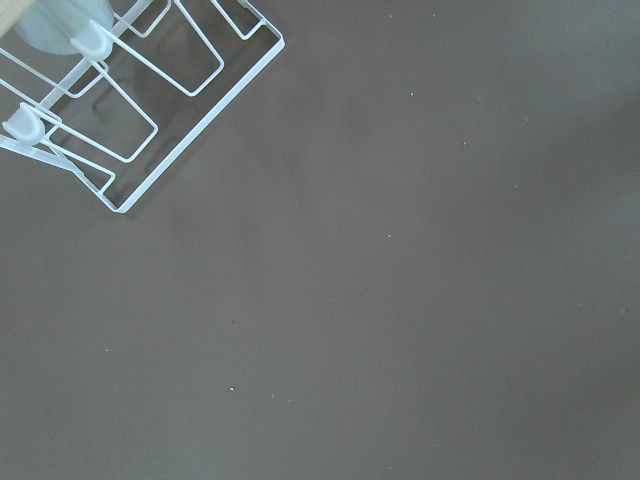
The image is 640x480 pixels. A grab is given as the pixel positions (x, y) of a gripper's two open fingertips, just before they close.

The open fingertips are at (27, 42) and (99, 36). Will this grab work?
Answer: No

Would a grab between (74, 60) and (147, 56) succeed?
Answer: Yes

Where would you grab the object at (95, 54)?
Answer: [[83, 62], [135, 47]]

